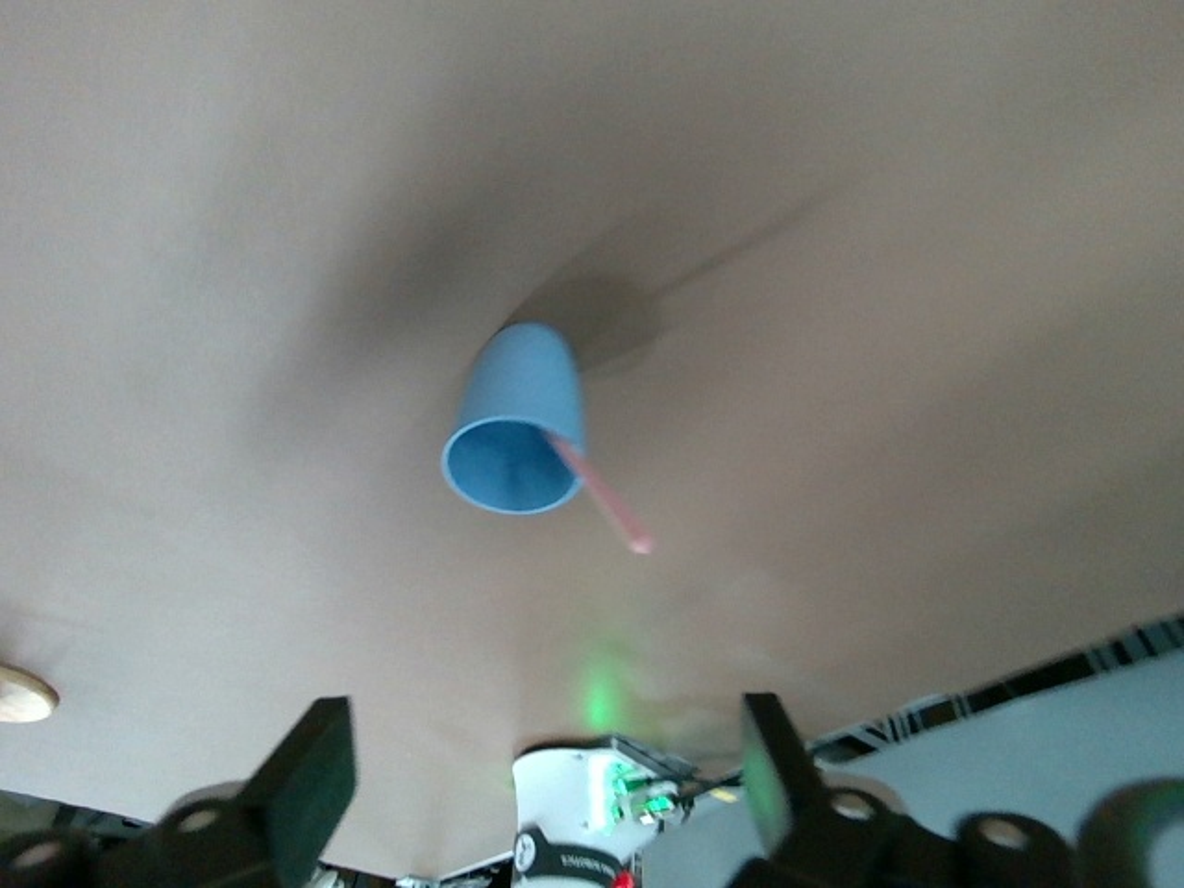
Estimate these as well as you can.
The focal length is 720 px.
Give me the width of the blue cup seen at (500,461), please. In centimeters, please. 7.3 cm
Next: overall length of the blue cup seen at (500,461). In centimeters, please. 11.6 cm
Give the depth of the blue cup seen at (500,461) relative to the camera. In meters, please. 0.439 m
